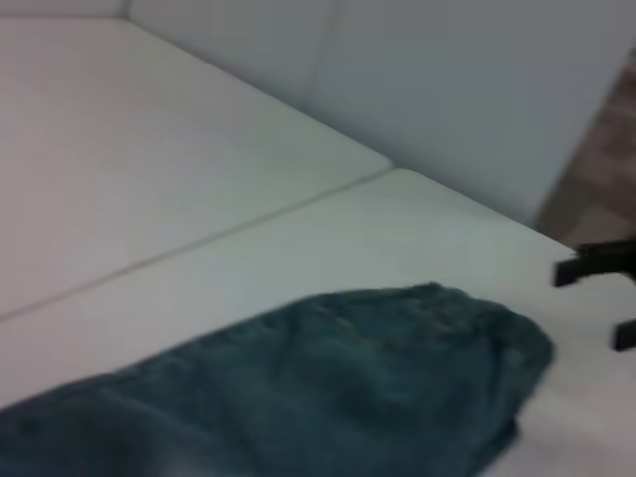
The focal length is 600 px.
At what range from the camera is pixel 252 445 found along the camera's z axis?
0.346m

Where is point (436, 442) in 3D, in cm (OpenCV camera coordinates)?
(8.0, 12.8, 38.7)

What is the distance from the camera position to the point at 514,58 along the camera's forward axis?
72.8 cm

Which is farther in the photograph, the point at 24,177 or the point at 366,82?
the point at 366,82

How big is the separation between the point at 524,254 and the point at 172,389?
453 mm

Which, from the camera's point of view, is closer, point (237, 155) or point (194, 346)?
point (194, 346)

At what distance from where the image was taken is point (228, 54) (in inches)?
36.94

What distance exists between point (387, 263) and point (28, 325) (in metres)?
0.318

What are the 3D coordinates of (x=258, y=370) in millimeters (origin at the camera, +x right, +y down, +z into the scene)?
(-34, 85, 398)

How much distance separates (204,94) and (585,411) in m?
0.604

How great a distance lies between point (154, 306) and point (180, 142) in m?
0.292

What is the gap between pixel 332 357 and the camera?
427mm

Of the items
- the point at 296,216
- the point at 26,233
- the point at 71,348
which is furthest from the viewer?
the point at 296,216

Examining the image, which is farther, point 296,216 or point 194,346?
point 296,216

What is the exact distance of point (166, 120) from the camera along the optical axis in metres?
0.716

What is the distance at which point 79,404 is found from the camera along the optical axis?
338 mm

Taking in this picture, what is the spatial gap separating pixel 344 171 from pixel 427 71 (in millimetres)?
181

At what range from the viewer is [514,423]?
42.9cm

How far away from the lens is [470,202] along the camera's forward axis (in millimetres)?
768

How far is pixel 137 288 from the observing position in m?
0.443

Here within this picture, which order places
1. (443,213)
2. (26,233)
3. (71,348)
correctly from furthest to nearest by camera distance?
1. (443,213)
2. (26,233)
3. (71,348)

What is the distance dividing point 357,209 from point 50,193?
30.6 cm

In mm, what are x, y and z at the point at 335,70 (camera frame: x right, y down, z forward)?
(34, -241, 855)
